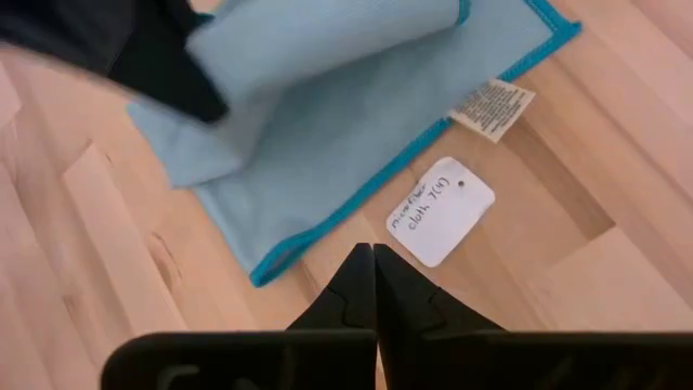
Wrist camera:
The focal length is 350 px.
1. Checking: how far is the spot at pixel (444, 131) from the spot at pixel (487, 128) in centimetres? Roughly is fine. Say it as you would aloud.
two centimetres
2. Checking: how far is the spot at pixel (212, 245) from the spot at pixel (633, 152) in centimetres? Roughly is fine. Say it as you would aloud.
twenty-three centimetres
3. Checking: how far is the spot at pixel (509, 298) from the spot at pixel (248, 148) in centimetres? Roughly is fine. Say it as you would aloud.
sixteen centimetres
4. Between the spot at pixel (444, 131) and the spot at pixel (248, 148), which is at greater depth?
the spot at pixel (248, 148)
